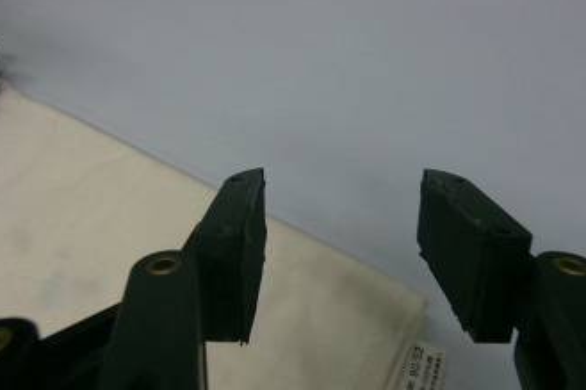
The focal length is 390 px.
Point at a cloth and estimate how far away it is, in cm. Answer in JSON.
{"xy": [66, 230], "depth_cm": 16.6}
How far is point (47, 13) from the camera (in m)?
0.26
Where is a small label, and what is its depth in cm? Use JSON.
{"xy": [421, 367], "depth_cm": 12.3}
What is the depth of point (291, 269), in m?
0.14
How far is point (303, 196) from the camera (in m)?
0.16
